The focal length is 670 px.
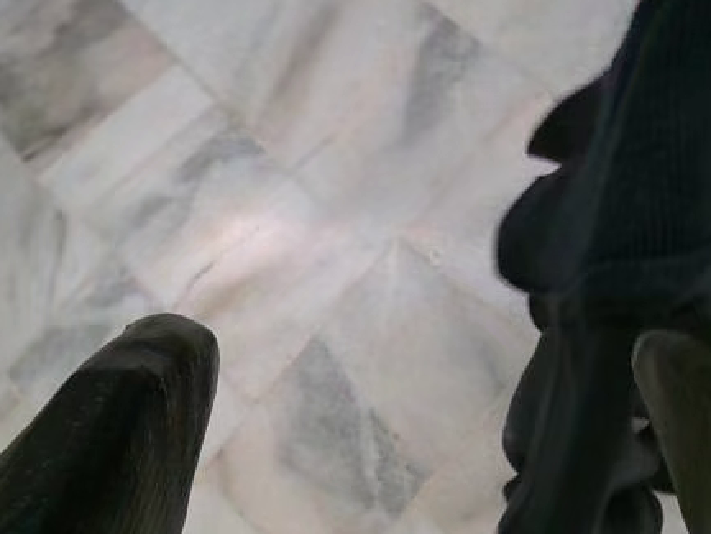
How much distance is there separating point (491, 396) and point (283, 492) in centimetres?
29.1

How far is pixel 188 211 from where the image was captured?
0.977 meters

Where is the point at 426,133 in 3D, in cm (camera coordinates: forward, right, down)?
(89.7, 9.5, -17.9)

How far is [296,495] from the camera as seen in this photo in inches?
32.58

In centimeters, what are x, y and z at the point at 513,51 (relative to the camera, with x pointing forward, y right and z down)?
(89.4, 21.2, -28.9)

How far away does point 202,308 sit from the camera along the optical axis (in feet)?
3.054

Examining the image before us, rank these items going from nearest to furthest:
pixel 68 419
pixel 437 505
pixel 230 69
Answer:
pixel 68 419
pixel 437 505
pixel 230 69

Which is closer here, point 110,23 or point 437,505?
point 437,505

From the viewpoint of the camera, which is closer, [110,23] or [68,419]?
[68,419]

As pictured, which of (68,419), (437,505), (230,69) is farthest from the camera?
(230,69)

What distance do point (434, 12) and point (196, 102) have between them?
0.375m

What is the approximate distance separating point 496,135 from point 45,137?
0.721 m

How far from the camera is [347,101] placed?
94.5 cm

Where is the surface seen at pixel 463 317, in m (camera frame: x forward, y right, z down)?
(0.818, 0.134, 0.063)

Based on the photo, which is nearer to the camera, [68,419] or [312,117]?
[68,419]

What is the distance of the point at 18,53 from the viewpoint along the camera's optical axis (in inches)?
45.36

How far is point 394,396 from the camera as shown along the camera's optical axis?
0.820 metres

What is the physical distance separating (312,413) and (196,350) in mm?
779

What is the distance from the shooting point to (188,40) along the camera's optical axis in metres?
1.050

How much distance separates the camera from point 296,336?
880 mm

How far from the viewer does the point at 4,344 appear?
1.026 meters

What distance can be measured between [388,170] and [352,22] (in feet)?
0.789

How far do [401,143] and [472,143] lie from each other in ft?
0.314
